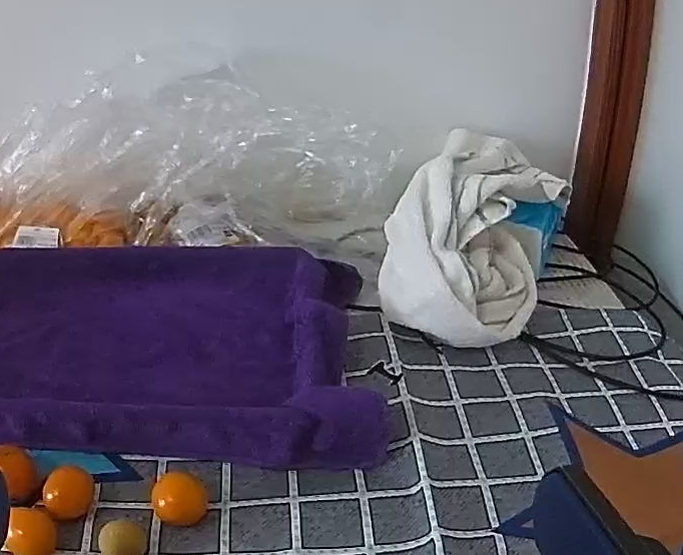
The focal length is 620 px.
farther from viewpoint the surface at (239, 138) vs the surface at (586, 458) = surface at (239, 138)
closer to camera (the surface at (595, 406) vs the surface at (134, 153)) = surface at (595, 406)
dist the surface at (595, 406) to the surface at (36, 46) (centimetres) = 63.5
line length the surface at (586, 458) to the surface at (254, 262) (centimetres) = 32.3
the surface at (254, 262) observed depth (centimetres) = 54.6
the surface at (645, 132) camera range (centimetres) = 64.2
d(the surface at (239, 138), the surface at (134, 153)) (centimetres) = 11.4
